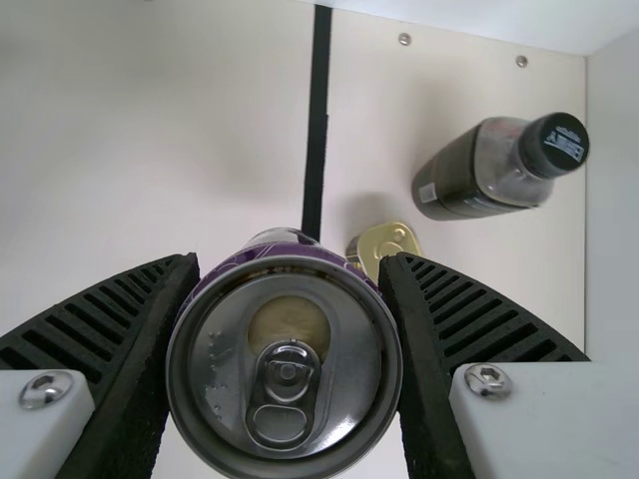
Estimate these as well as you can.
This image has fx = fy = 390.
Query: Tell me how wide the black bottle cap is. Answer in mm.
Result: 42mm
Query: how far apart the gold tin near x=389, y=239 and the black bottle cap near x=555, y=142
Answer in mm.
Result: 144mm
